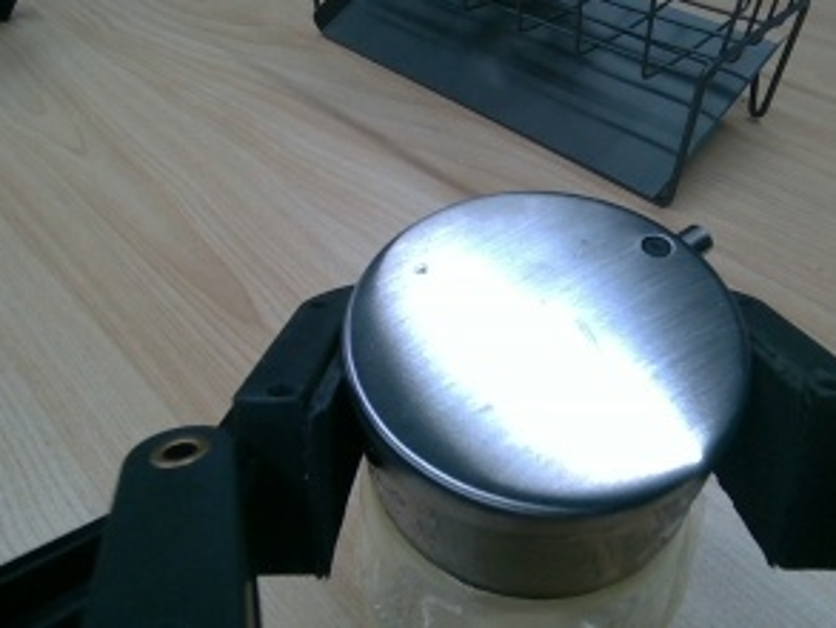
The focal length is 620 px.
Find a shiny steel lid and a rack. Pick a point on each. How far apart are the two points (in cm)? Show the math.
Shiny steel lid: pixel (549, 343), depth: about 7.1 cm
Rack: pixel (606, 61), depth: about 29.1 cm
Gap in the image plane: about 12.5 cm
Depth gap = 29.1 - 7.1 = 22.0 cm
Straight-line distance = sqrt(gap in the image plane^2 + depth gap^2) = sqrt(12.5^2 + 22.0^2) = 25.3 cm
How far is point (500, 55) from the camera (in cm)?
30.9
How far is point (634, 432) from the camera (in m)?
0.064
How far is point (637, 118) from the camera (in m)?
0.272
